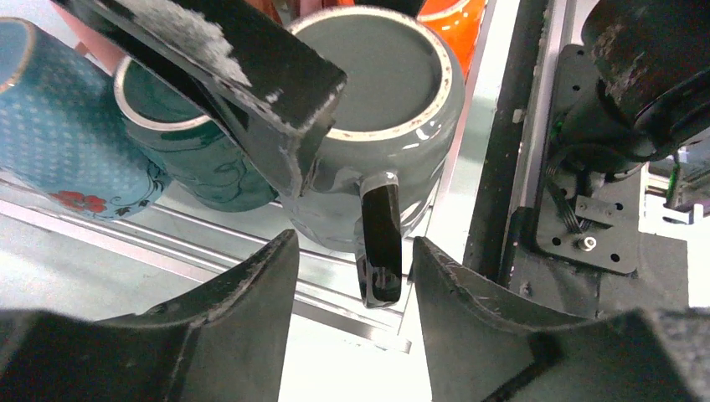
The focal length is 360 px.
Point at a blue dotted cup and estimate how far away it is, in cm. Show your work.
Location: (69, 154)
Endpoints: (31, 185), (102, 71)
Size in the image = sqrt((102 - 31)^2 + (185 - 71)^2) = 134 px
Actual size: about 7.3 cm
Depth = focal length * actual size / size in the image = 360 * 7.3 / 134 = 19.6 cm
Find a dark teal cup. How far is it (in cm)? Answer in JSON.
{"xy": [178, 137], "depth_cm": 16.9}
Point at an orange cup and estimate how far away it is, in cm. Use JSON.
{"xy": [450, 16], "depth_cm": 18.3}
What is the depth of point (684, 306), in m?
0.24
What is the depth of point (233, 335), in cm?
7.3
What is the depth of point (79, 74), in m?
0.18
